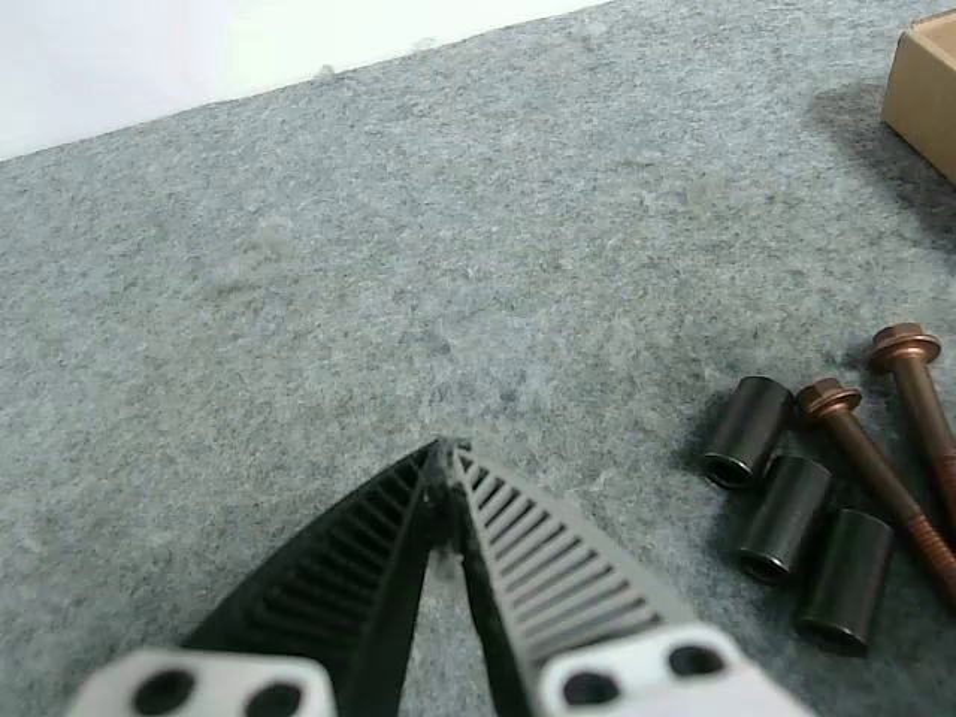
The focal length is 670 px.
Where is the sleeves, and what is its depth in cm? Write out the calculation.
Location: (786, 513)
Edges: (760, 575), (810, 459)
Size in the image = √((810 - 760)² + (575 - 459)²) = 126 px
Real size ≈ 3.6 cm
Depth = focal length × real size / size in the image = 670 × 3.6 / 126 = 19.1 cm
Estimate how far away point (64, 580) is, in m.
0.232
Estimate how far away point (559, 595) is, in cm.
8.9
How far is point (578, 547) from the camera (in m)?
0.099
